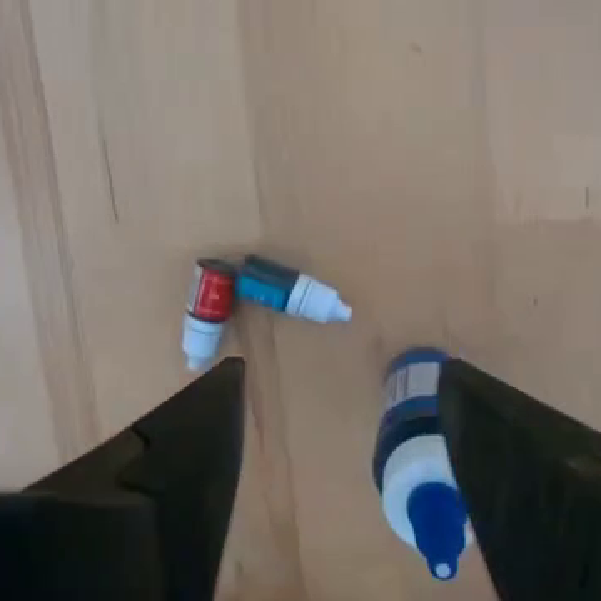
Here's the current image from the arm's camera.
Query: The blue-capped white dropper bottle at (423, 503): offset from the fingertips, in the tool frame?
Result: 20 mm to the right, then 40 mm down, then 13 mm forward.
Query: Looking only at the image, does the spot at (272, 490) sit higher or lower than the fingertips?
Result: Lower.
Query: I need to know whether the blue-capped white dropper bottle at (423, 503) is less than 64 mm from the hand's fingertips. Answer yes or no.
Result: Yes.
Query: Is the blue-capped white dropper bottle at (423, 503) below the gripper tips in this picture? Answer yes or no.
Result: Yes.
